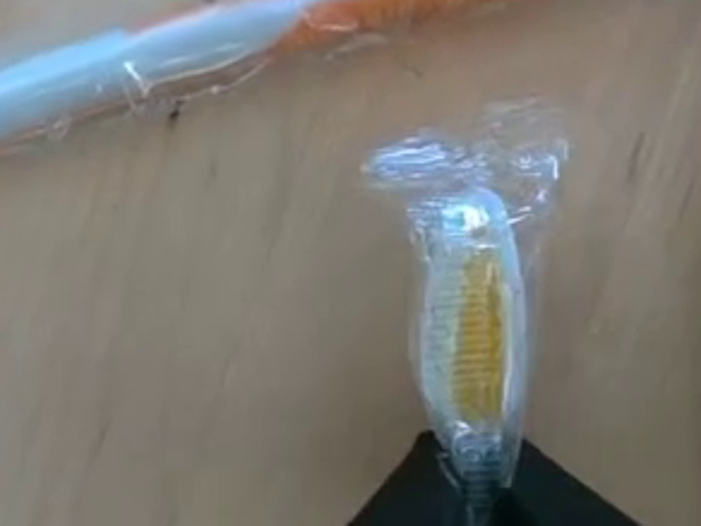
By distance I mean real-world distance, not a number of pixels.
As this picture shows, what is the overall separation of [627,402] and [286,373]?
4.8cm

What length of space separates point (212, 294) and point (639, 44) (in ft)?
0.23

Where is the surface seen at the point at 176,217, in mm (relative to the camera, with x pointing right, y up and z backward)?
(-25, 6, -113)

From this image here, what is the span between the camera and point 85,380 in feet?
0.37

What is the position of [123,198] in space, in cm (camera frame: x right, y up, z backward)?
(-3.2, 0.9, -11.4)

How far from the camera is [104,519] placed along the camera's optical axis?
0.11 meters

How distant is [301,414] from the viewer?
109 mm

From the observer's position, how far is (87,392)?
112 mm

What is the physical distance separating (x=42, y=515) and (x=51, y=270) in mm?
35

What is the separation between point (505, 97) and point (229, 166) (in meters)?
0.04

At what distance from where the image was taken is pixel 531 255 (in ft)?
0.35

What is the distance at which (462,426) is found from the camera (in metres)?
0.10

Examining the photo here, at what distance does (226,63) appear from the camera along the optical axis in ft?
0.36

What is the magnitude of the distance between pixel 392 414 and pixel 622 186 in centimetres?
4.5

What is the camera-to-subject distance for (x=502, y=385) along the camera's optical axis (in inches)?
4.00

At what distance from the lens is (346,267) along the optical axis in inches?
4.33

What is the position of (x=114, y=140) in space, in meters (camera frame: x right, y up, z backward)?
(-0.033, 0.017, -0.115)

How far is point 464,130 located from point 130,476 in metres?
0.07
